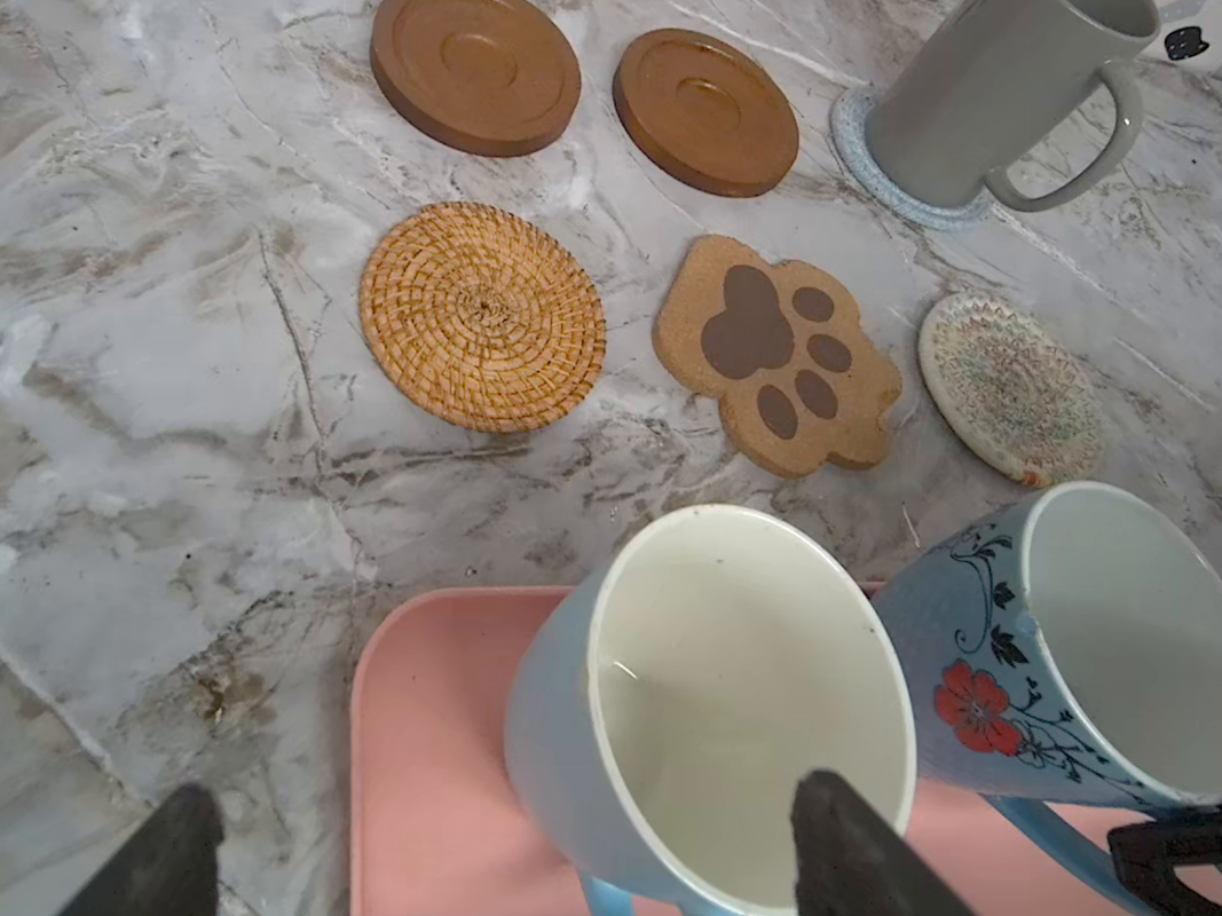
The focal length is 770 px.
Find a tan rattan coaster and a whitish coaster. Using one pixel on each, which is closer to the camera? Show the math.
Tan rattan coaster: pixel (483, 316), depth ≈ 32.2 cm
Whitish coaster: pixel (1006, 386), depth ≈ 39.4 cm
Depths: 32.2 < 39.4
Closer to the camera: tan rattan coaster
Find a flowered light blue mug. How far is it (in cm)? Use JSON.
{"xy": [987, 701], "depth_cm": 20.2}
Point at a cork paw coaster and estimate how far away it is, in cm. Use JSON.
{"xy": [775, 350], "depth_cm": 35.9}
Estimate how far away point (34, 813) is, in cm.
21.1
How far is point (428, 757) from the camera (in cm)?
24.3
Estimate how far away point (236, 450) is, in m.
0.272
